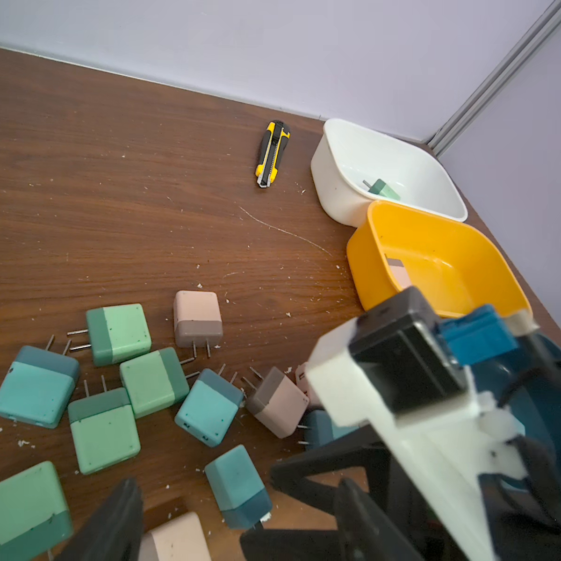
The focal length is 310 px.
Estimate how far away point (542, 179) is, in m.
0.605
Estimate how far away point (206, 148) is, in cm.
45.3
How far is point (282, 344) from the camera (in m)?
0.336
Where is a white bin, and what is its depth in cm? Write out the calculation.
Location: (356, 153)
Edge pixels: (311, 161), (467, 214)
Apparent size = √((467 − 311)² + (214 − 161)²) = 165 px
Actual size ≈ 26.0 cm
Distance from the camera = focal length × actual size ÷ apparent size = 310 × 26.0 ÷ 165 = 48.8 cm
